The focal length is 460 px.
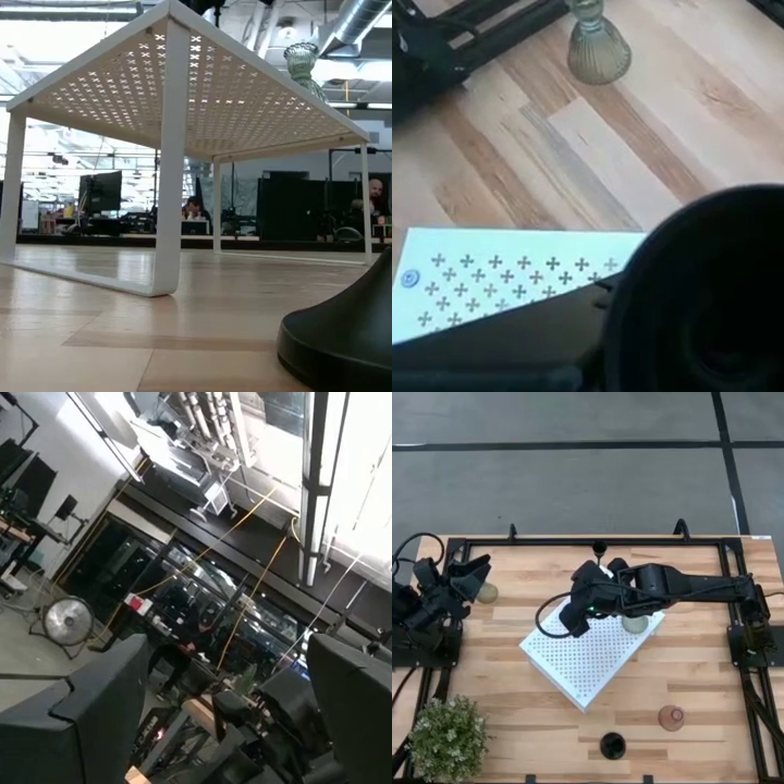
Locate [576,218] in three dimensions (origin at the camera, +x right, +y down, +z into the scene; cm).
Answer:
(-0.8, 2.1, 44.3)

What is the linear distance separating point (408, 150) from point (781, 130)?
1.242 ft

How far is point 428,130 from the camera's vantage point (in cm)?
51.5

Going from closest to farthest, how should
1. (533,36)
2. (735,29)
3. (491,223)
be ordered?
(491,223)
(735,29)
(533,36)

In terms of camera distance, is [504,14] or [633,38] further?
[504,14]

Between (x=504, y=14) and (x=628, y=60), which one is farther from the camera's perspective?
(x=504, y=14)

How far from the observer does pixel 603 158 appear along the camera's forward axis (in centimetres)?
46.4

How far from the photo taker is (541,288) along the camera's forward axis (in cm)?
26.0

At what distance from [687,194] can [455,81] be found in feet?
0.897

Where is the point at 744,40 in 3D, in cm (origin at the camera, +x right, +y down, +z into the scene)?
(17.4, -17.3, 49.1)

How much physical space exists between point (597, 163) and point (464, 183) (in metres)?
0.132

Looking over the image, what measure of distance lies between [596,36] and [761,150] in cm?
20.2

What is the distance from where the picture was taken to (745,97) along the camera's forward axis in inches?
18.20

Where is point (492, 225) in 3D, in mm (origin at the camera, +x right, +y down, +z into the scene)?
(-86, 28, 457)

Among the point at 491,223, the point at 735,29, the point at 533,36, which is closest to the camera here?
the point at 491,223

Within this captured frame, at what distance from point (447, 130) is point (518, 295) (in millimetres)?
297

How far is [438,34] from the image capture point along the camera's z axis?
533 mm

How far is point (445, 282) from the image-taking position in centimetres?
27.2

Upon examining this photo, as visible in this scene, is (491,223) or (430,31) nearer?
(491,223)

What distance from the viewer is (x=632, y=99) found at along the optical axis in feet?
1.600

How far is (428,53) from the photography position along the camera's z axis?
0.513 meters

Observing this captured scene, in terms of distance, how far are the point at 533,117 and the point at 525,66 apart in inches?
2.72

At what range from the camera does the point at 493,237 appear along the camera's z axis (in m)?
0.278
